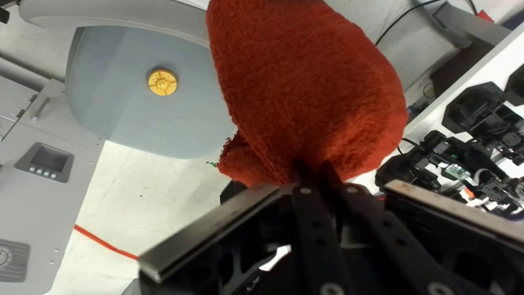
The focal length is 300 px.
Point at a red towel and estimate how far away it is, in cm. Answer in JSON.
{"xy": [303, 86], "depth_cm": 17.4}
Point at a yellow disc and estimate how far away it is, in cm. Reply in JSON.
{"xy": [163, 81], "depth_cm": 79.3}
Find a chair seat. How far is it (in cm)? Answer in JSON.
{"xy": [147, 119], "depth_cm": 87.0}
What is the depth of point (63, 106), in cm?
103.7
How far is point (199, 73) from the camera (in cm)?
80.6
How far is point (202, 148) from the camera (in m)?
0.965
